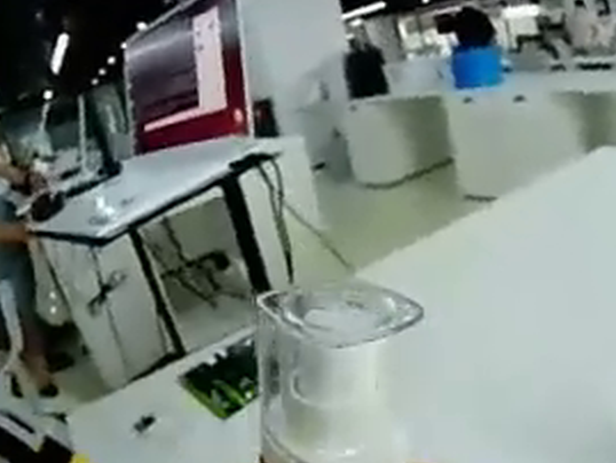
Of the spot at pixel (211,230) and the spot at pixel (445,138), the camera is closer to the spot at pixel (211,230).
Measured from the camera, the closer of the spot at pixel (520,344) and the spot at pixel (596,212) is the spot at pixel (520,344).
Given the spot at pixel (424,191) and the spot at pixel (182,88), the farther one from the lens is the spot at pixel (424,191).
The image puts the spot at pixel (319,260) at a depth of 7.6 feet.
From the spot at pixel (211,230) to the spot at pixel (319,260) it is 1.7 feet.
